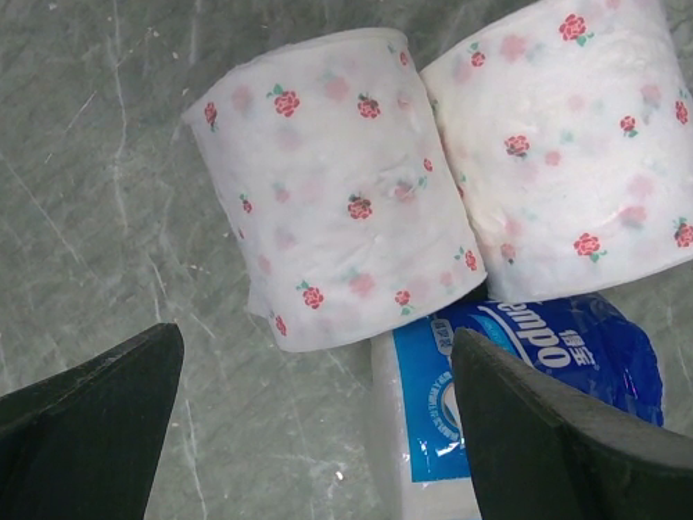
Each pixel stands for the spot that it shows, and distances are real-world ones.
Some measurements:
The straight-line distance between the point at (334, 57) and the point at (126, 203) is 17 cm.
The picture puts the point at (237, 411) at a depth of 32 cm.
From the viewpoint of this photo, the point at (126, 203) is 31 cm away.
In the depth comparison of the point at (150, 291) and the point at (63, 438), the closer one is the point at (63, 438).
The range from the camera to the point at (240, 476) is 33 cm.
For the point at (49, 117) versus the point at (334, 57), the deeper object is the point at (49, 117).
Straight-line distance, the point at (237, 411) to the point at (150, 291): 9 cm.
